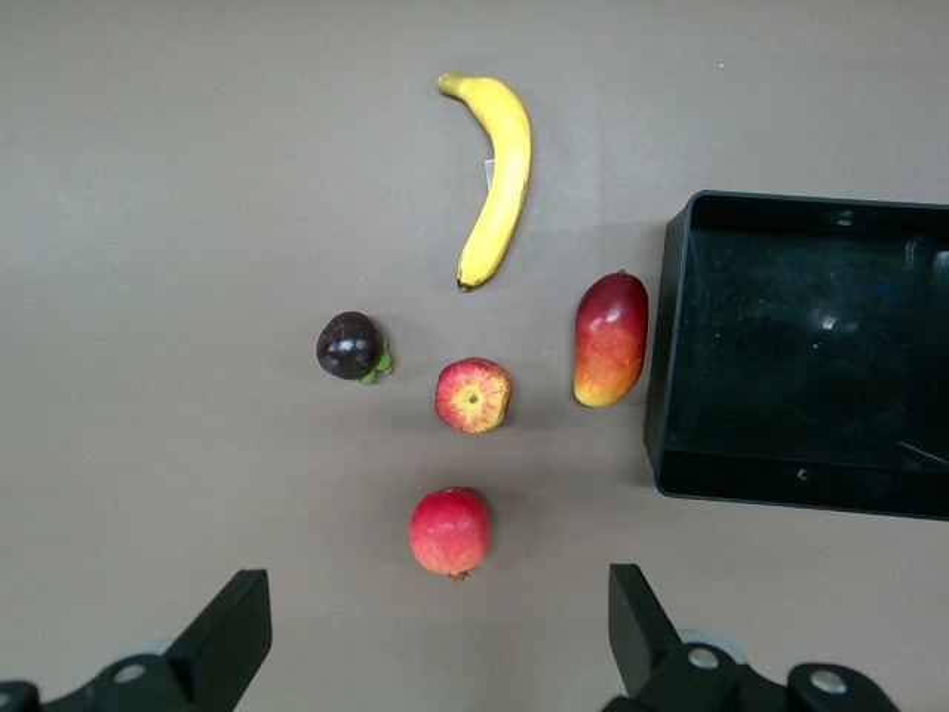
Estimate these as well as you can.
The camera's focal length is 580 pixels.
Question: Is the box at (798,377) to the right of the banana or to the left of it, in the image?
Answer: right

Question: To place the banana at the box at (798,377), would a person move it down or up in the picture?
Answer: down

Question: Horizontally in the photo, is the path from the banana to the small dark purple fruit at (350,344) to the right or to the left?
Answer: left

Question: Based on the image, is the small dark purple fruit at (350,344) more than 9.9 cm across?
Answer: no

